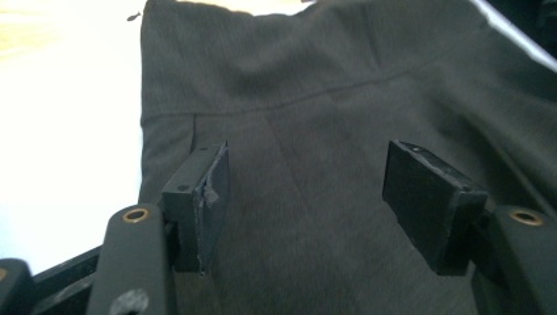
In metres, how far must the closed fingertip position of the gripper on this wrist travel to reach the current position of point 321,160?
0.105

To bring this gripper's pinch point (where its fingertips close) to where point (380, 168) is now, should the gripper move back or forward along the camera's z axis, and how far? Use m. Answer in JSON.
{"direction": "forward", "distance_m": 0.104}

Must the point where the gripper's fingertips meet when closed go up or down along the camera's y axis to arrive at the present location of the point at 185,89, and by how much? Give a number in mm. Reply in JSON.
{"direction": "up", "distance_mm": 54}

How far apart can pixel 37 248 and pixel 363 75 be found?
0.261m

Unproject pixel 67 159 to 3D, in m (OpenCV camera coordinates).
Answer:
(-0.135, 0.001, 0.181)

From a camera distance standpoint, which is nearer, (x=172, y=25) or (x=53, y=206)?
(x=53, y=206)

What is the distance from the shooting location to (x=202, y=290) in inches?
6.43

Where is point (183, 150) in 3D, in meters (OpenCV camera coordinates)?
(-0.066, -0.005, 0.197)

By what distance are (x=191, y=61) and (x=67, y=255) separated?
160 millimetres

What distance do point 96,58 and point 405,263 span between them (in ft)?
0.897

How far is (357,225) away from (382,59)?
160mm

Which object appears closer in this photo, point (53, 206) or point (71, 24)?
point (53, 206)

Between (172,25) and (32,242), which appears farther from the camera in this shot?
(172,25)

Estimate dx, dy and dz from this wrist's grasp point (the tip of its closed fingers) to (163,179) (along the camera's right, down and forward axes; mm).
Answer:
(-85, 12, 74)

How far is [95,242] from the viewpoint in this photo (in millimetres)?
162

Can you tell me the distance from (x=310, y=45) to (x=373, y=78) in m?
0.064

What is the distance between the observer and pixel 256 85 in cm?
23.3

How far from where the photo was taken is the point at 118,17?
0.813ft

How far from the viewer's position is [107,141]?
19.2 centimetres

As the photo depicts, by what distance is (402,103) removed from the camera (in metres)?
0.247

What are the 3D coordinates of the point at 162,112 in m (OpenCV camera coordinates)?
(-0.085, -0.033, 0.208)

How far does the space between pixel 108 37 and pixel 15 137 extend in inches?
4.20

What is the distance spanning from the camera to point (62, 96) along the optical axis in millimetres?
200

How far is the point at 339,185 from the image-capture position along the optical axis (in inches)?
8.19

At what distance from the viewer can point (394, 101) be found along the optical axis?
24.7 centimetres
